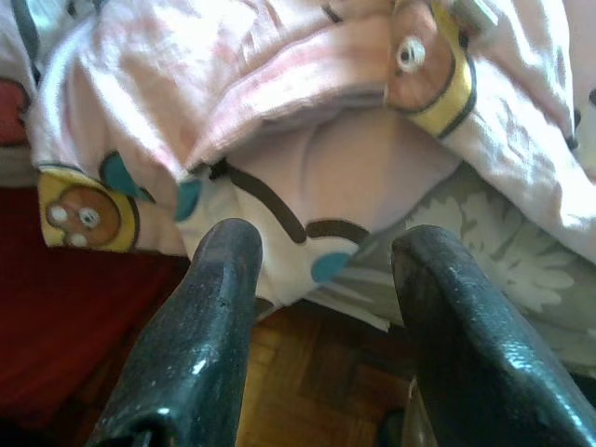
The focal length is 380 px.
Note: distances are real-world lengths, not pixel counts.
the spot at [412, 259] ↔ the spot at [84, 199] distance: 0.27 m
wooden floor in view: yes
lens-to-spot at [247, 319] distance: 0.07 m
